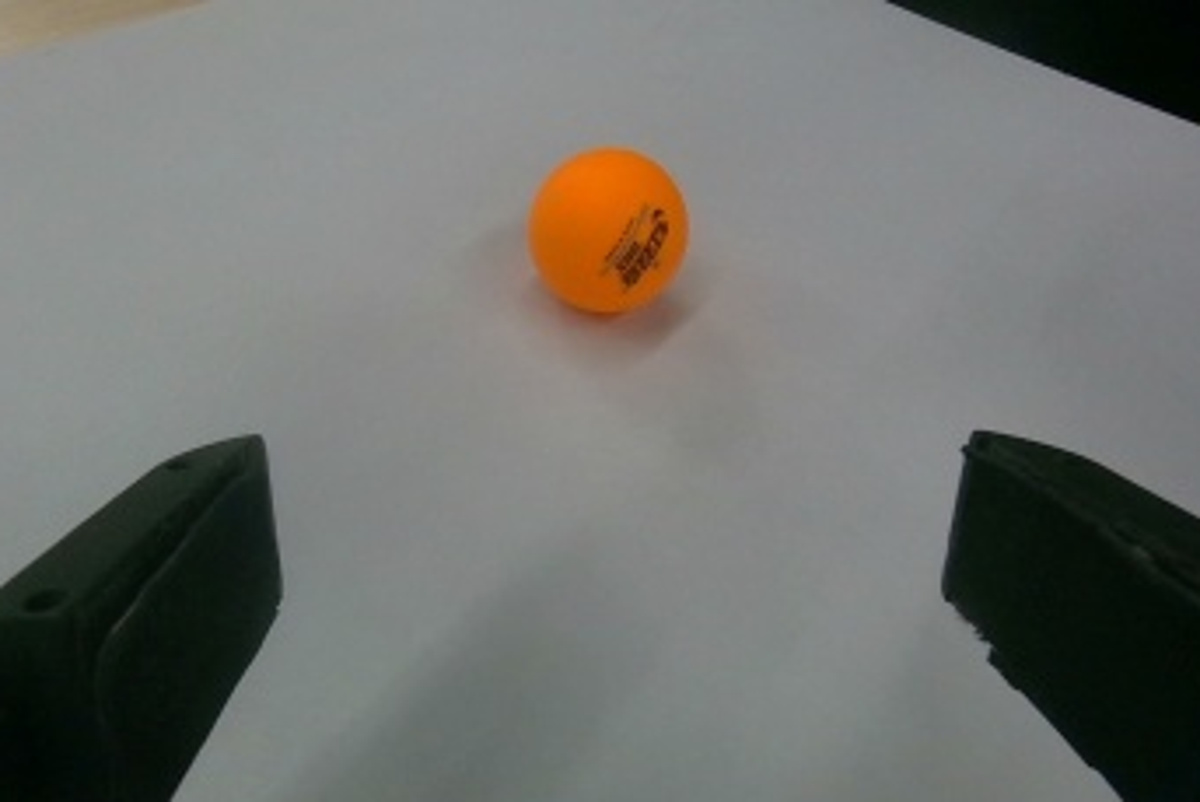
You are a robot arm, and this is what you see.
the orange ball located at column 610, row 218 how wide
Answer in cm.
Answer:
around 3.9 cm
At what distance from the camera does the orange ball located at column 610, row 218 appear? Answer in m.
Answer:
around 0.174 m
